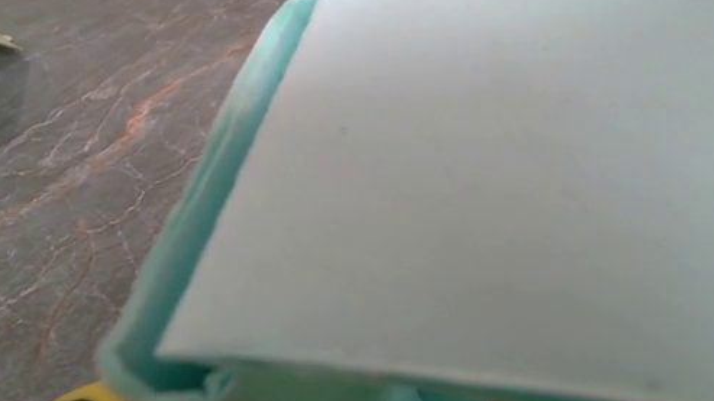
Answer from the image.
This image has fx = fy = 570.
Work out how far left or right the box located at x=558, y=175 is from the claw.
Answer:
right: 15 millimetres
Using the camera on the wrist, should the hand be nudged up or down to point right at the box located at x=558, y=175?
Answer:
up
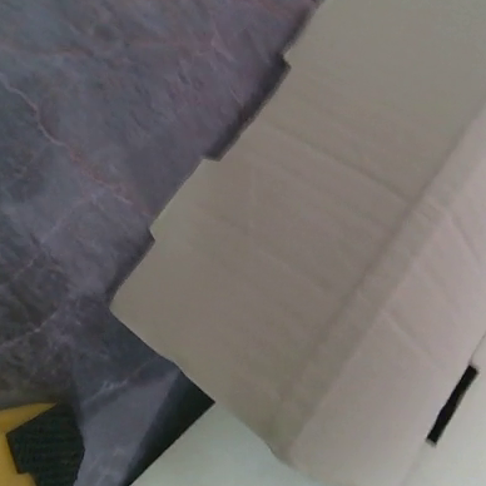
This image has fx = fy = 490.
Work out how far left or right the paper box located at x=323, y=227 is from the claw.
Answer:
right: 2 millimetres
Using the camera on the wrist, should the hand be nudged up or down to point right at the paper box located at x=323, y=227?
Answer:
up
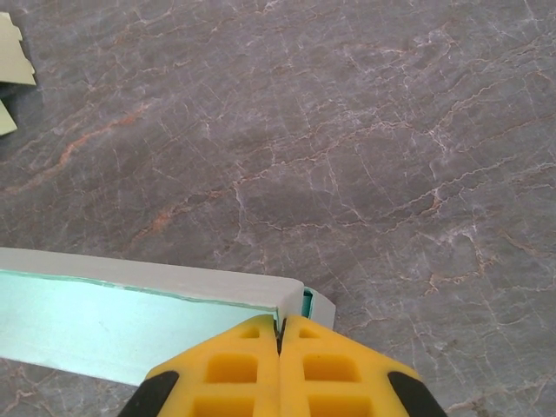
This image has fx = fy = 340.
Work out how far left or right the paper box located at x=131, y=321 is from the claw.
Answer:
left: 56 millimetres
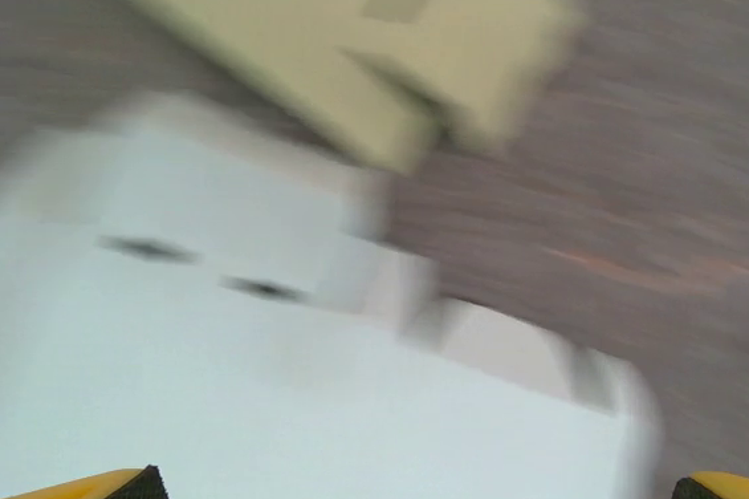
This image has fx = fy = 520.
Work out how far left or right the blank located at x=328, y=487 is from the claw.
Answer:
left: 41 millimetres
